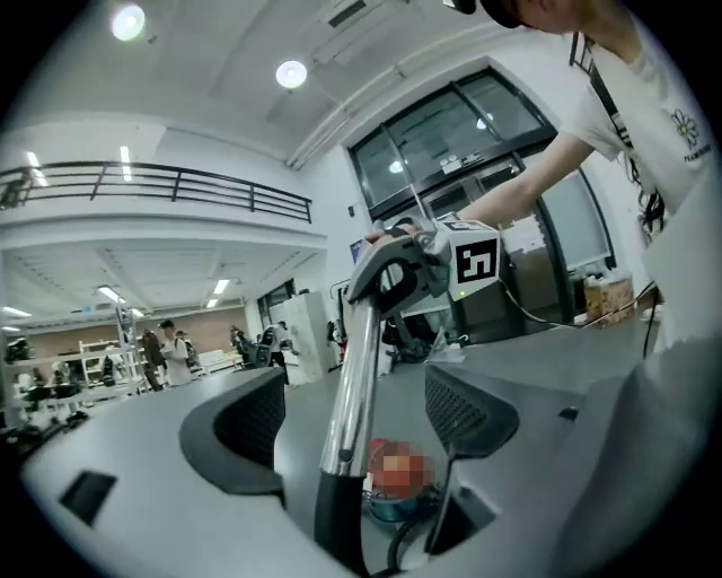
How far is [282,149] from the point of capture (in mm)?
3243

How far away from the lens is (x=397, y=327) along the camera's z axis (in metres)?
2.50

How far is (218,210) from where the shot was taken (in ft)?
6.20

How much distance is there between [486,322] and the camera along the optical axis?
7.302 feet

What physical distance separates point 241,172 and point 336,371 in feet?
13.76

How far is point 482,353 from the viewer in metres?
1.94

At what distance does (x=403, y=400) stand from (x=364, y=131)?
475.1 centimetres

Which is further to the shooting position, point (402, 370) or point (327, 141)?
point (327, 141)

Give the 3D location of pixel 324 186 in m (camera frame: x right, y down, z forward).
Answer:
(-0.774, -2.238, 3.492)

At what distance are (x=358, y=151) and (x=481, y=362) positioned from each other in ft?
15.17

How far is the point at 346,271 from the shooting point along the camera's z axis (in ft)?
10.76

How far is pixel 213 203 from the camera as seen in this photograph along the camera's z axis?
2025 millimetres

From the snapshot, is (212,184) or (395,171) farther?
(395,171)

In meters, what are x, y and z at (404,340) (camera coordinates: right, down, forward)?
(0.681, 0.806, 2.463)

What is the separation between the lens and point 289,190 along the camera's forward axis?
3383mm

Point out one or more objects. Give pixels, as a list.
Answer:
- wand [359,355]

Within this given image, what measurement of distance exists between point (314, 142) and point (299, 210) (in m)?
1.66
